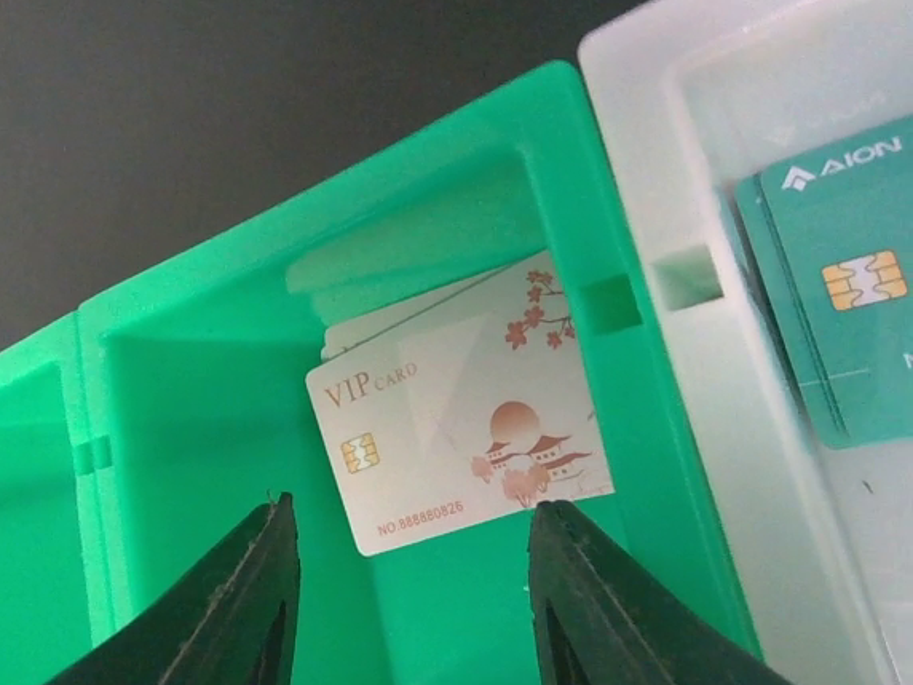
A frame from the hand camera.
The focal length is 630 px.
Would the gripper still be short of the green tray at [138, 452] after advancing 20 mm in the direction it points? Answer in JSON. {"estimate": true}
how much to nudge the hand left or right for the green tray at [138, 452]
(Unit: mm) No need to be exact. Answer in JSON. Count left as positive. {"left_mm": 59}
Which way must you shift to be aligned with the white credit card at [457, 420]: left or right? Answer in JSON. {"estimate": "right"}
